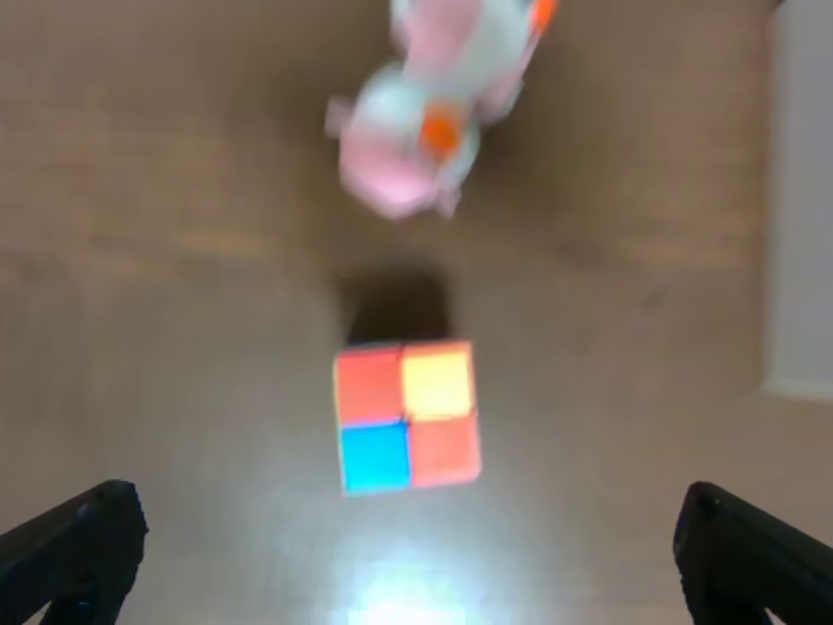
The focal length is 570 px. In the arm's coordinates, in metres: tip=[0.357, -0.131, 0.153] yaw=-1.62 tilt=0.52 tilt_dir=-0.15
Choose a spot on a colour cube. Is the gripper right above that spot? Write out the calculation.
Colour cube: pixel (405, 393)
Spot straight below the gripper: (379, 425)
Error right in the image ≈ 0.009 m
Error up in the image ≈ 0.011 m
Image right, in the arm's axes = (cos(yaw), sin(yaw)) = (cos(-1.62), sin(-1.62)) = (-0.049, -0.999)
Image up, in the arm's axes = (-sin(yaw), cos(yaw)) = (0.999, -0.049)
Move = error right × image right + error up × image up = 0.009 × (-0.049, -0.999) + 0.011 × (0.999, -0.049) = (0.011, -0.010) m
New position = tip + move = (0.357, -0.131) + (0.011, -0.010) = (0.368, -0.141) m
Length of the move = √(0.011² + (-0.010)²) = 0.015 m
Lined up (within 0.02 m)? 0.015 < 0.02, so yes
